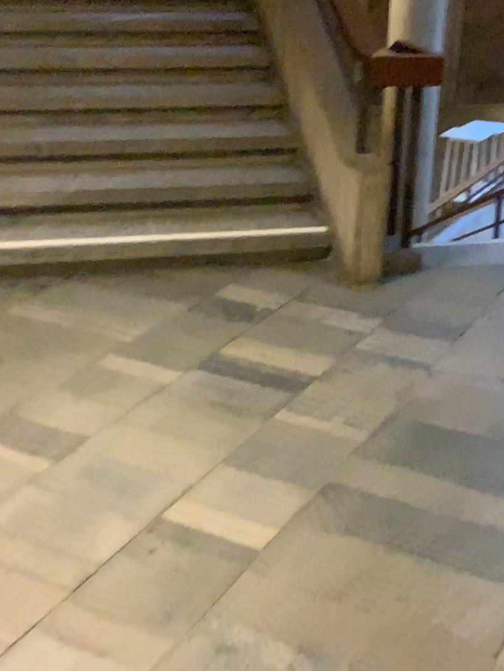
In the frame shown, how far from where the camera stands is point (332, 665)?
6.76 ft

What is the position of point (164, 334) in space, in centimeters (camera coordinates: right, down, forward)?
(-31, 0, 362)

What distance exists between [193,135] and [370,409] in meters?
2.15

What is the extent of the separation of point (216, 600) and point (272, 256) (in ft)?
7.53

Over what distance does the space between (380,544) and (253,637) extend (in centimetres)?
46

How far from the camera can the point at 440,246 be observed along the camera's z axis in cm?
453

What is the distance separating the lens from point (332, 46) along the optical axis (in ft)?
13.9

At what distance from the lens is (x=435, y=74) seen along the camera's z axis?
3953 millimetres

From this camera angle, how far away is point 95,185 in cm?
444

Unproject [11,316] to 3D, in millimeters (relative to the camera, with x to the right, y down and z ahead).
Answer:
(-900, -72, 3747)

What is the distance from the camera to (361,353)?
351cm

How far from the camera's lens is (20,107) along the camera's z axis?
475 cm

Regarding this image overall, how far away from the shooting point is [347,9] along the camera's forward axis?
4264mm

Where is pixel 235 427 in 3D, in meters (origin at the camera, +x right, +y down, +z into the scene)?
(-0.05, 0.28, 3.01)

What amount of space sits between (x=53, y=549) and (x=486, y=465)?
1.22 m

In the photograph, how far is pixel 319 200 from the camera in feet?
14.5
